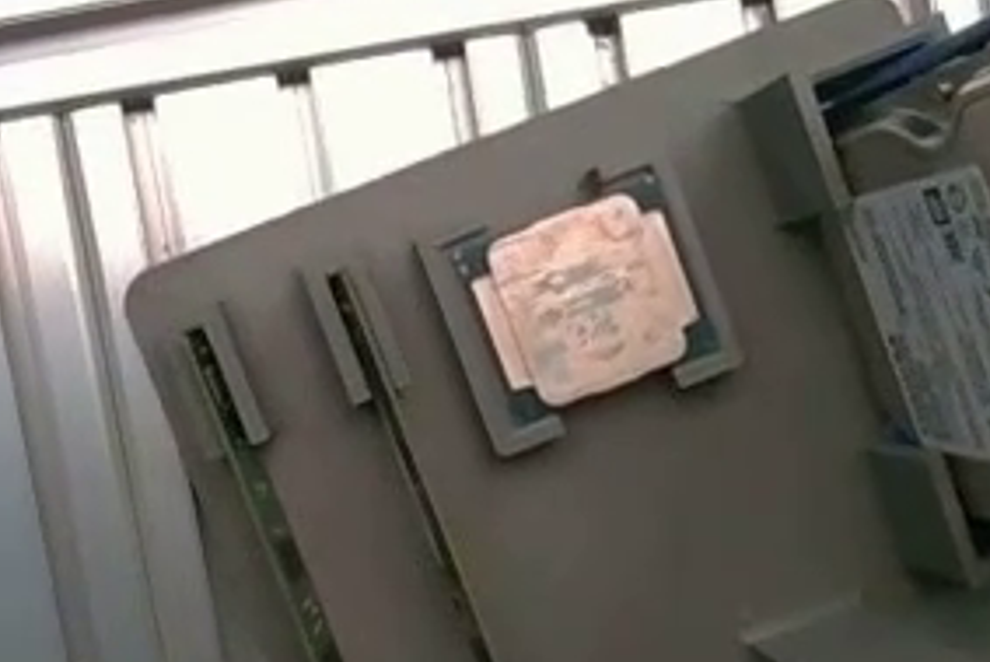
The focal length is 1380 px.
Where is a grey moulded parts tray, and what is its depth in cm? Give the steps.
Position in the image: (512, 562)
Edges: (249, 630), (878, 414)
Size in the image = √((878 - 249)² + (630 - 414)²) = 665 px
True size ≈ 17.0 cm
Distance = focal length · true size / size in the image = 1380 · 17.0 / 665 = 35.3 cm
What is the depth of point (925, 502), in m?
0.32
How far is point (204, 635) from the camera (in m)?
0.36
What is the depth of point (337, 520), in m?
0.35
